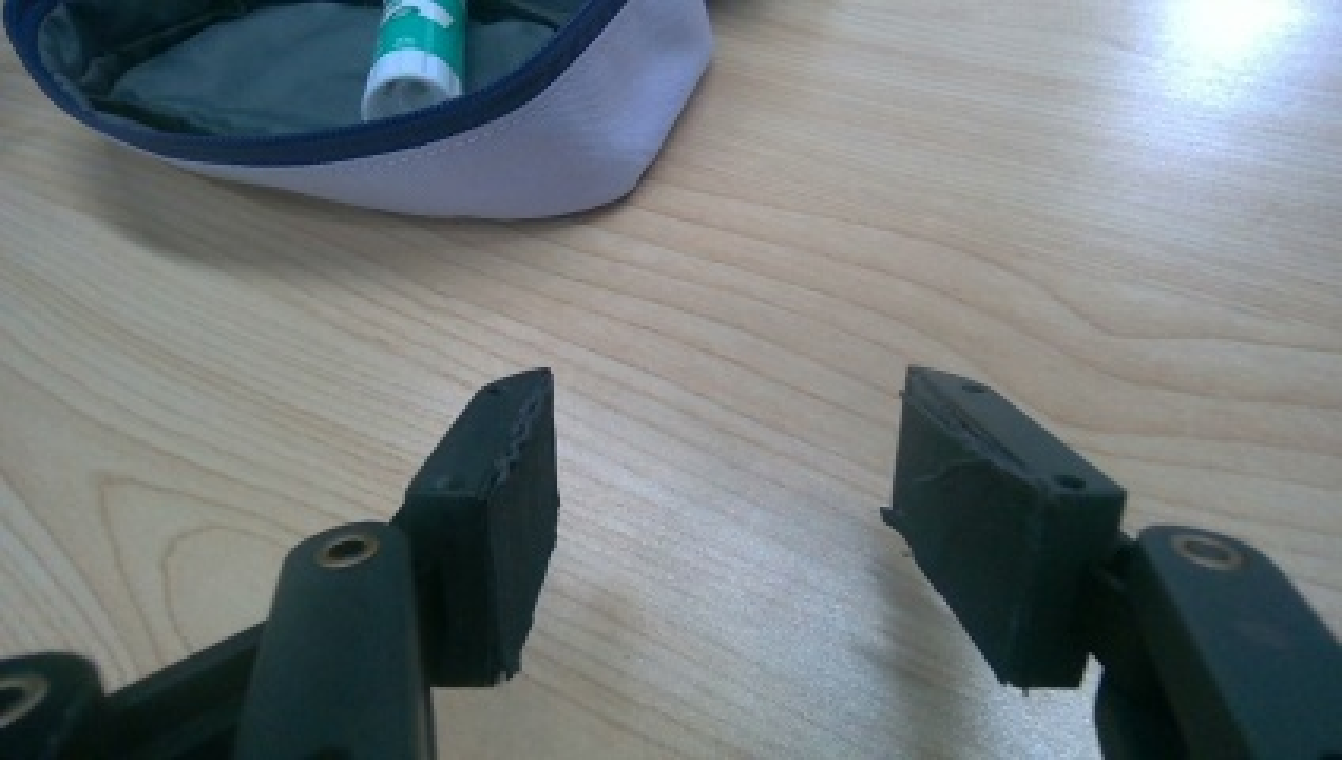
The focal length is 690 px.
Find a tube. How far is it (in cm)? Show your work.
Pixel: (416, 49)
Opposite edges: (375, 60), (463, 60)
Size in the image = 463 - 375 = 88 px
Physical size ~ 2.3 cm
Distance = focal length * physical size / size in the image = 690 * 2.3 / 88 = 18.0 cm
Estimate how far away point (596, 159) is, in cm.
16.7
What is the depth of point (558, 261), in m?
0.17
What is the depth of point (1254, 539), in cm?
10.8
